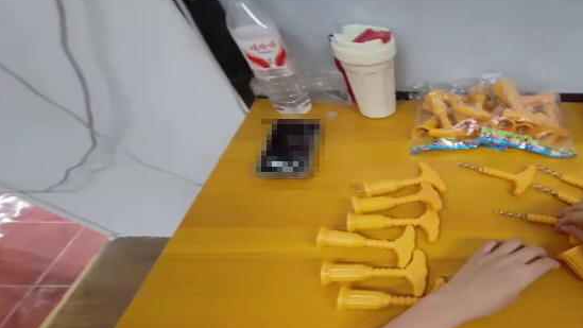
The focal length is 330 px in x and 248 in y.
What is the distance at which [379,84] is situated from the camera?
22.20 inches

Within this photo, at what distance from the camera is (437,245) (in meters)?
0.38

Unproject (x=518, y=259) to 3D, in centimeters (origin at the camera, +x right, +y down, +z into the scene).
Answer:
(20.7, 11.3, 26.3)

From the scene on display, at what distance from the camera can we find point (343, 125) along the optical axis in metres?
0.64

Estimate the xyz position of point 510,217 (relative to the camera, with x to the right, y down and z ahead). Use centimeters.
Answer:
(26.5, 7.6, 36.9)

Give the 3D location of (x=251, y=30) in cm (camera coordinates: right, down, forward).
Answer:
(-3.5, -22.1, 58.1)

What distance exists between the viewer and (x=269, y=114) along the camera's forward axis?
27.35 inches

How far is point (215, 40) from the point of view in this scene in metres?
0.68

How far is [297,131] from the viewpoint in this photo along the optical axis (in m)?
0.76

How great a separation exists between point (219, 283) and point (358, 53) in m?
0.43

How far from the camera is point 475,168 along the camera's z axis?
0.46m

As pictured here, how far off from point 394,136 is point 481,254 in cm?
33.8

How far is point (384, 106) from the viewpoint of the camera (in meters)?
0.60

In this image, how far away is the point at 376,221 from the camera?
422 mm
